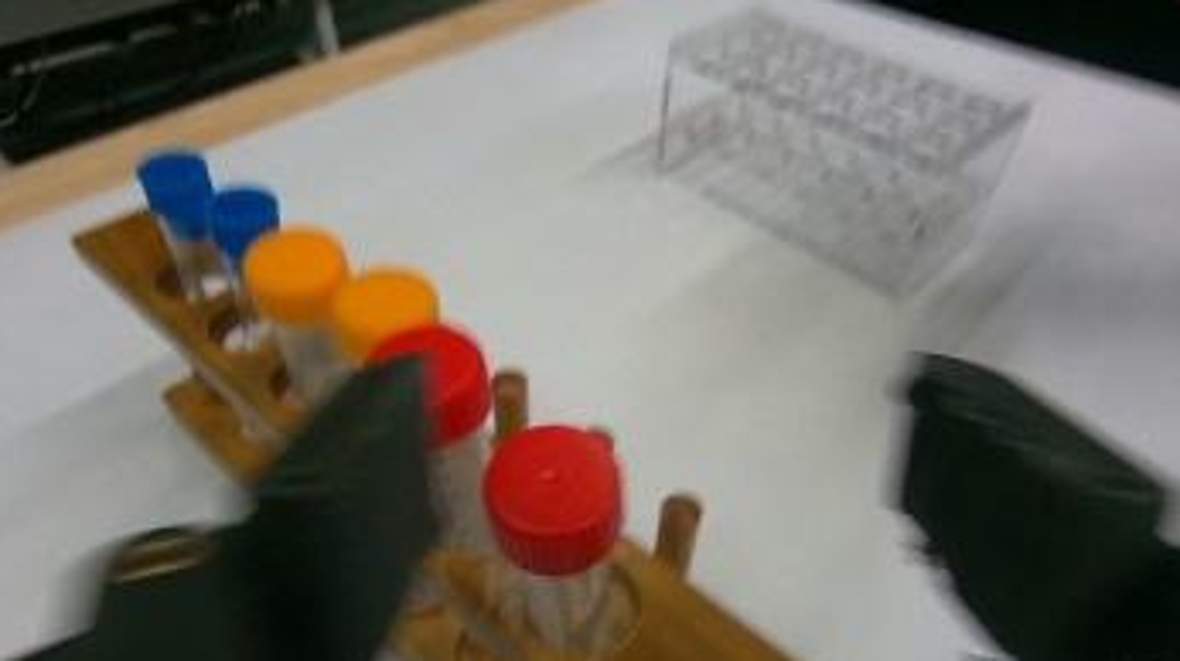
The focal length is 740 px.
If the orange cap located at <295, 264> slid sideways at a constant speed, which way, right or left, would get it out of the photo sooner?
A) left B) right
A
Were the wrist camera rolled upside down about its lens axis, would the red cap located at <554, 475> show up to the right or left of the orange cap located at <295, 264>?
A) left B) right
A
